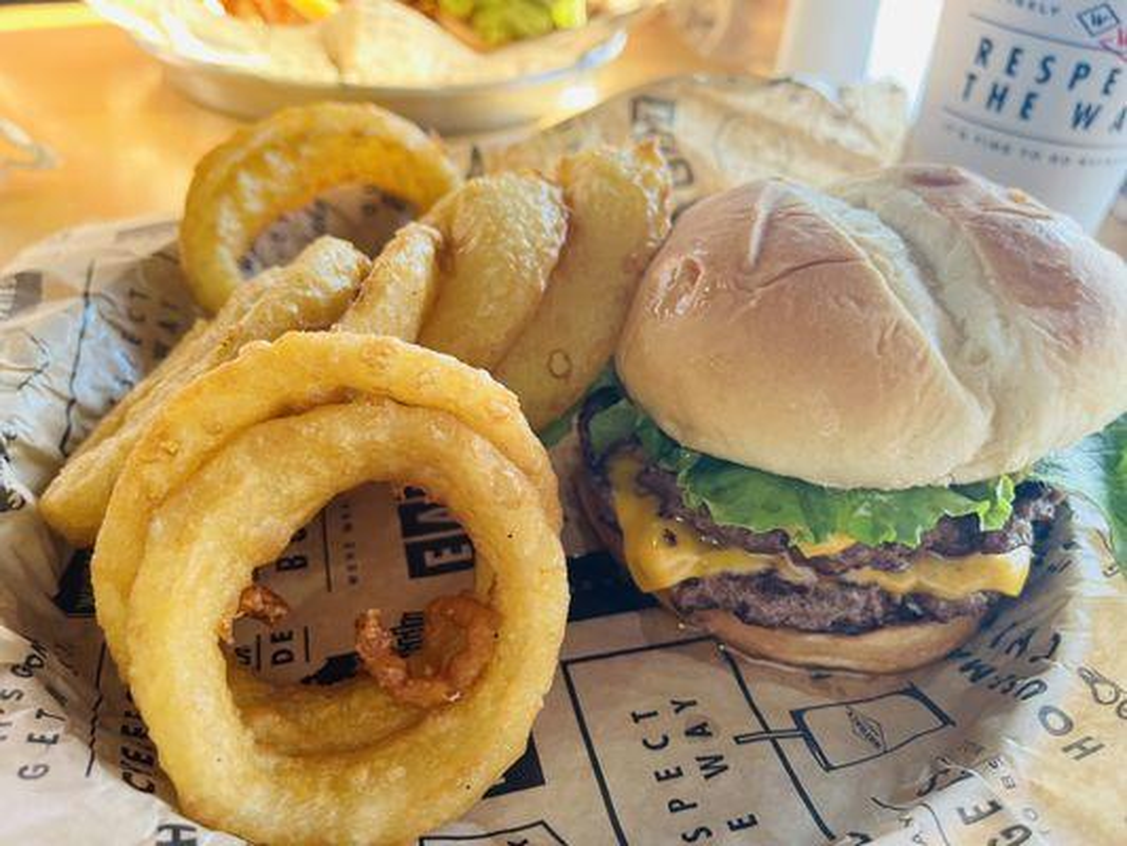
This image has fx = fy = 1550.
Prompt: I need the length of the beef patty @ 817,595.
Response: approximately 99 mm

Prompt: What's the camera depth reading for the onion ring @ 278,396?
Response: approximately 288 mm

